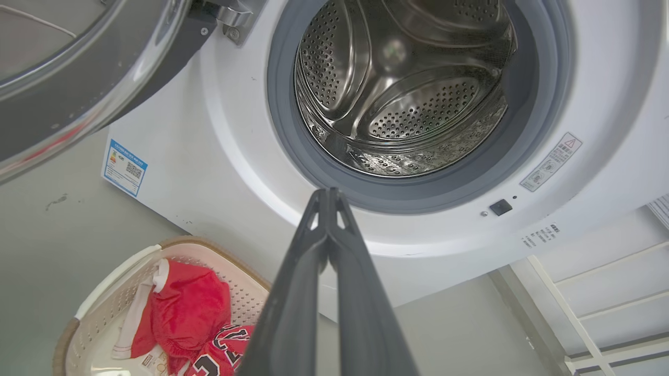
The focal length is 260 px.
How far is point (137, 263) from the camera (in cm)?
33.5
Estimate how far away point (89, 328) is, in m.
0.314
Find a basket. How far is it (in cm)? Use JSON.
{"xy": [82, 355], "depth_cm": 32.3}
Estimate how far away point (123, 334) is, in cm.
38.0
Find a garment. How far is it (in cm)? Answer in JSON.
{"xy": [177, 316], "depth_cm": 39.0}
